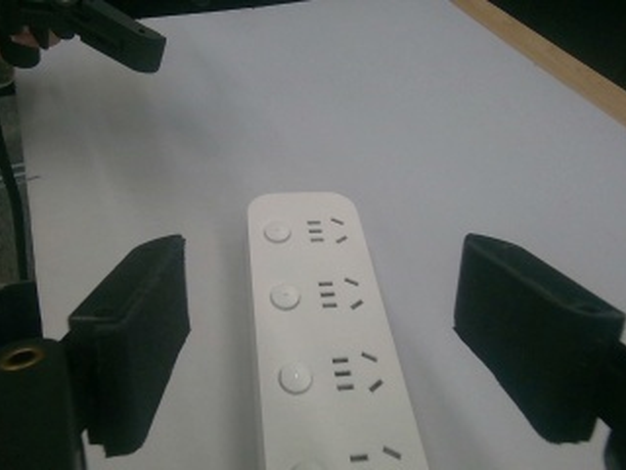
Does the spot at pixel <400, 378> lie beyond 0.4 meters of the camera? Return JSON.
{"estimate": false}
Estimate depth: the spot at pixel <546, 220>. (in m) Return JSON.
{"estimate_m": 0.332}
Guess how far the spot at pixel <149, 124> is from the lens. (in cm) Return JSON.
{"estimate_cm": 33.7}
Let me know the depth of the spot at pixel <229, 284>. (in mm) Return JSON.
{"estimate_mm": 256}
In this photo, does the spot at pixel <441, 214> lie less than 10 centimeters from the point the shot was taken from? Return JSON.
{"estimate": false}
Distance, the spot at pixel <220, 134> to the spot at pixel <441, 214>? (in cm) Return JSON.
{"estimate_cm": 18.3}
